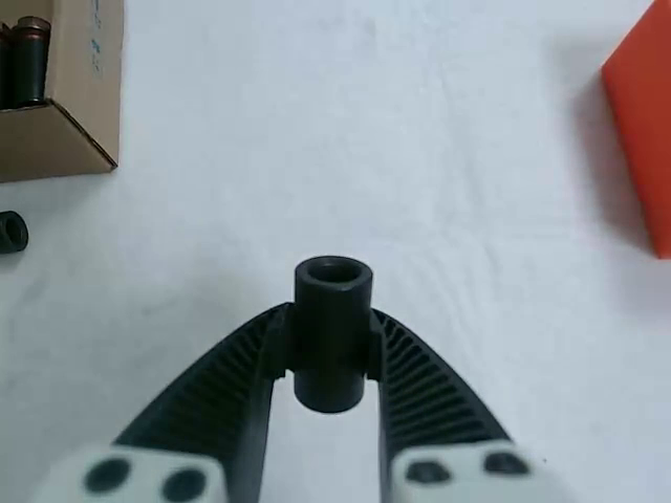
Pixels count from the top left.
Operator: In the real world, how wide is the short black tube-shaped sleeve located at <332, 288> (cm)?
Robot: 2.0
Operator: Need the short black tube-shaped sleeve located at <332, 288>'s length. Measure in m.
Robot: 0.043
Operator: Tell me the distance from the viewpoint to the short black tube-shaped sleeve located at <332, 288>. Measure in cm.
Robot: 11.9
